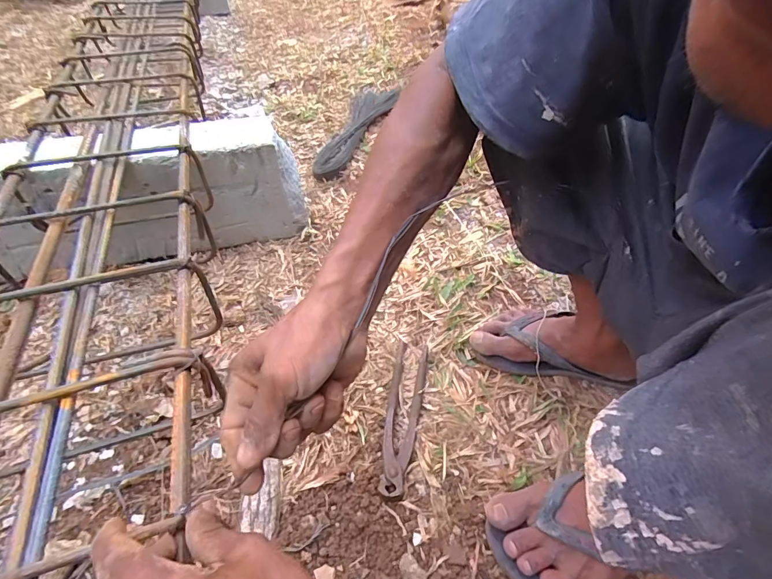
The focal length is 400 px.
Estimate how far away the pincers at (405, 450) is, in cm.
52.7
